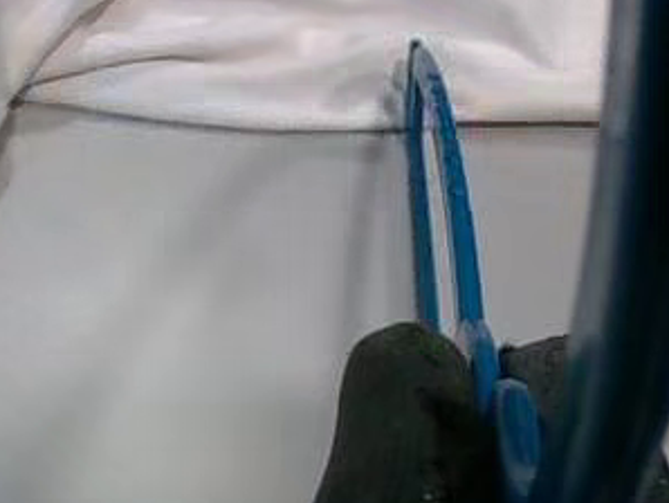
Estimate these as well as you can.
**Does the surface at column 268, row 279 lie beyond 0.33 m of the camera?**
nope

**How far off is the surface at column 236, row 7 from whoever took this picture (meters)? Just the number.**
0.258

**How far apart are the surface at column 268, row 279 and the surface at column 236, row 7 in real space, point to point (meters)? Just the number.**
0.093

**does the surface at column 70, row 90 sit further than 0.1 m away from the lens**
yep

**How far would I have to move to get from the surface at column 481, row 362 to the surface at column 308, row 250 in a straight line (meters)? Just the number.**
0.127

**how far away is the surface at column 315, row 187 from the camera in this shot
[meters] Just the number.**
0.225

